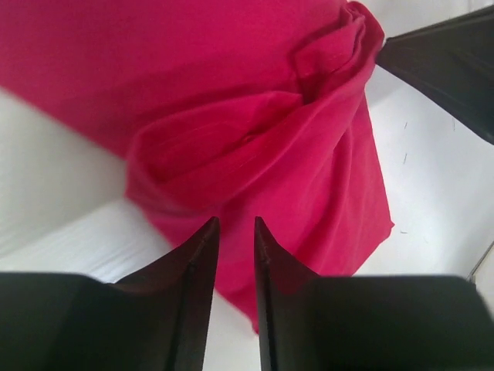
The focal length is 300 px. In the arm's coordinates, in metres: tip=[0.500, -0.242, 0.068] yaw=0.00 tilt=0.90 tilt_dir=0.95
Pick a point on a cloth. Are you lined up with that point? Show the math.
Cloth: at (230, 103)
Going straight down, the gripper lands at: (214, 213)
Error right in the picture ≈ 0.011 m
Error up in the picture ≈ 0.059 m
Picture right, in the arm's axes = (cos(yaw), sin(yaw)) = (cos(0.00), sin(0.00)) = (1.000, 0.000)
Picture up, in the arm's axes = (-sin(yaw), cos(yaw)) = (0.000, 1.000)
Move = error right × picture right + error up × picture up = 0.011 × (1.000, 0.000) + 0.059 × (0.000, 1.000) = (0.011, 0.059) m
New position = tip + move = (0.500, -0.242) + (0.011, 0.059) = (0.511, -0.183) m
Distance to move = √(0.011² + 0.059²) = 0.060 m
Lined up (within 0.02 m)? 0.060 ≥ 0.02, so no
